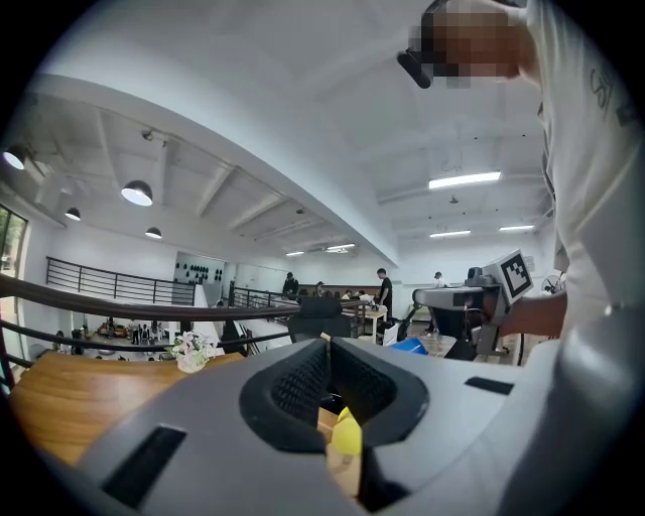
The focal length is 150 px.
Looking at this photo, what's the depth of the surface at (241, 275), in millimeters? about 6617 millimeters
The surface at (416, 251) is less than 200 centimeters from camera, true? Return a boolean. false
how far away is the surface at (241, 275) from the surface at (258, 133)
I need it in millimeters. about 6742 millimeters
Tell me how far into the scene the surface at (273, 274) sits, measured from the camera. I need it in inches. about 269.6 inches
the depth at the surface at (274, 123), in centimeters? about 118.1 centimeters
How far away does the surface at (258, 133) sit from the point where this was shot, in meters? about 1.034 meters
